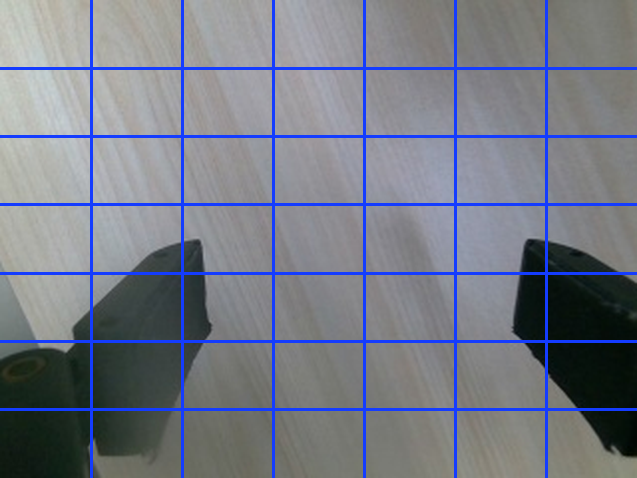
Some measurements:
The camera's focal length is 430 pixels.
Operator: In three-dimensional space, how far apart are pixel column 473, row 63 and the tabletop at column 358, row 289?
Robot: approx. 9.2 centimetres
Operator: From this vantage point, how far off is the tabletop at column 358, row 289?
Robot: approx. 16.5 centimetres
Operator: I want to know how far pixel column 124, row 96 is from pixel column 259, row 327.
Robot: approx. 10.1 centimetres
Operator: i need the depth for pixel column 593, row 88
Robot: approx. 15.2 centimetres
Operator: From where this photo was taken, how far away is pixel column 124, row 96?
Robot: approx. 16.1 centimetres
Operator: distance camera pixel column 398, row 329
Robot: approx. 16.6 centimetres
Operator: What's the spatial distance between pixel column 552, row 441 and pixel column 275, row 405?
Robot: approx. 11.0 centimetres
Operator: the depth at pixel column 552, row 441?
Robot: approx. 16.8 centimetres
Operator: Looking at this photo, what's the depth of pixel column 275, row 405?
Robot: approx. 17.3 centimetres
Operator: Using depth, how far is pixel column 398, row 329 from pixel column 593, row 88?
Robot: approx. 11.2 centimetres
